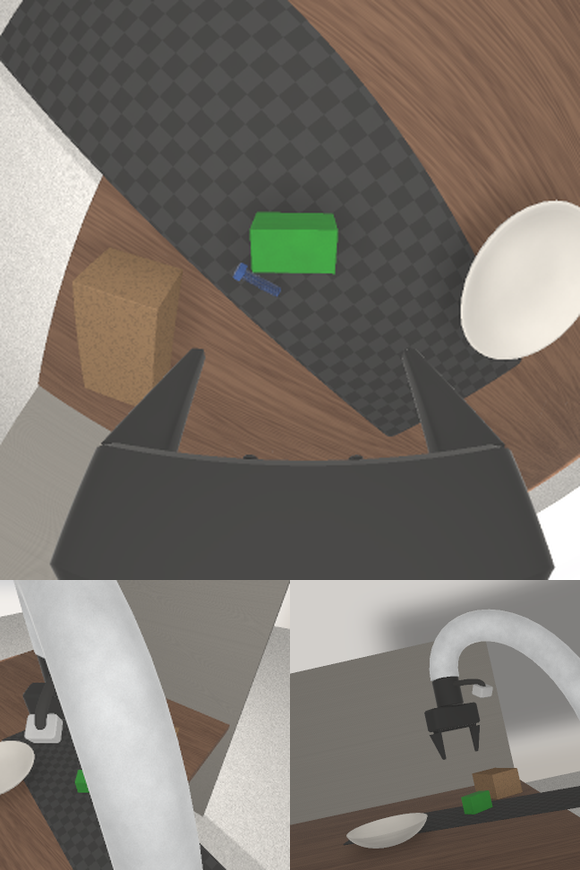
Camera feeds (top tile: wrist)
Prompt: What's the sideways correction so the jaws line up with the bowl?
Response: Roughly 24.8 centimetres to the right for the bowl.

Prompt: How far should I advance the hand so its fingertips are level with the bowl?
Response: Approx. 14.3 centimetres.

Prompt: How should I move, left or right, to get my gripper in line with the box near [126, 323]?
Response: Confirmed: left.

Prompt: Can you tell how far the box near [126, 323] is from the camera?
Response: 25.6 centimetres.

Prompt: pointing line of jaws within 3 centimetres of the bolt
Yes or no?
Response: no

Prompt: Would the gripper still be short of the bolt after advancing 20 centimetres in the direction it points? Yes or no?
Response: no

